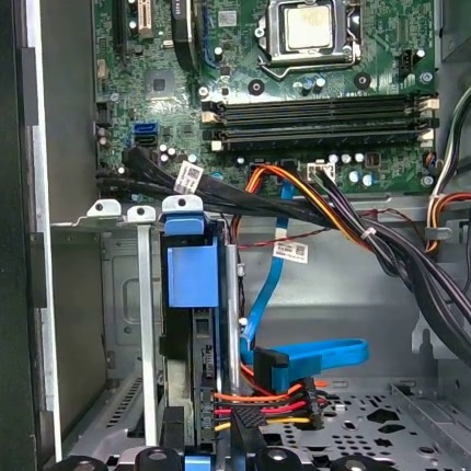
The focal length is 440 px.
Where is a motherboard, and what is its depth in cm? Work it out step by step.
Position in the image: (223, 81)
Endpoints: (96, 92), (435, 92)
Size in the image = 435 - 96 = 339 px
True size ≈ 24.5 cm
Distance from the camera = focal length × true size / size in the image = 440 × 24.5 / 339 = 31.8 cm
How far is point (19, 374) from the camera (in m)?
0.18
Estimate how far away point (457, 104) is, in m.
0.31
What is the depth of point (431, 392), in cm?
32.2
